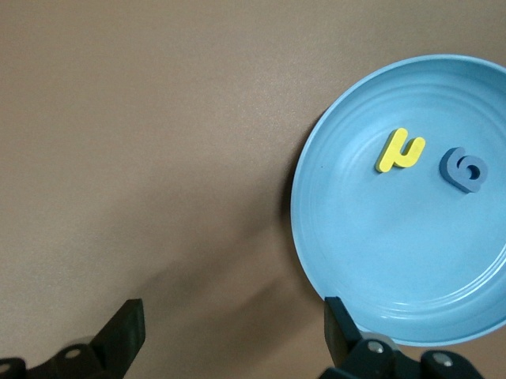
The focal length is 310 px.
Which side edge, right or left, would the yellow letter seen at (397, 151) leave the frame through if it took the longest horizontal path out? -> Left
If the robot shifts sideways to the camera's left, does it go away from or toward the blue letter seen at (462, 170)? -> Away from
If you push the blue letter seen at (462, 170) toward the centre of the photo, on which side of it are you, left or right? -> Right
